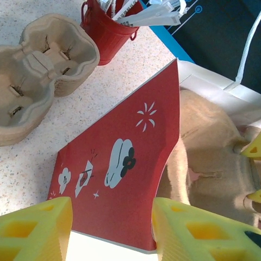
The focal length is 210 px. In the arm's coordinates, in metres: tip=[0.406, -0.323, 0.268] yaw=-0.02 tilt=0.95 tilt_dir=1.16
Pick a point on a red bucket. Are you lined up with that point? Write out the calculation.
Red bucket: at (108, 32)
Going straight down, the gripper lands at: (29, 211)
Gap right in the picture ≈ 0.073 m
Gap up in the picture ≈ 0.282 m
Picture right, in the arm's axes = (cos(yaw), sin(yaw)) = (cos(-0.02), sin(-0.02)) = (1.000, -0.020)
Picture up, in the arm's axes = (-sin(yaw), cos(yaw)) = (0.020, 1.000)
Move = gap right × picture right + gap up × picture up = 0.073 × (1.000, -0.020) + 0.282 × (0.020, 1.000) = (0.079, 0.281) m
New position = tip + move = (0.406, -0.323) + (0.079, 0.281) = (0.485, -0.042) m
Distance to move = √(0.079² + 0.281²) = 0.292 m
Lined up (within 0.02 m)? 0.292 ≥ 0.02, so no
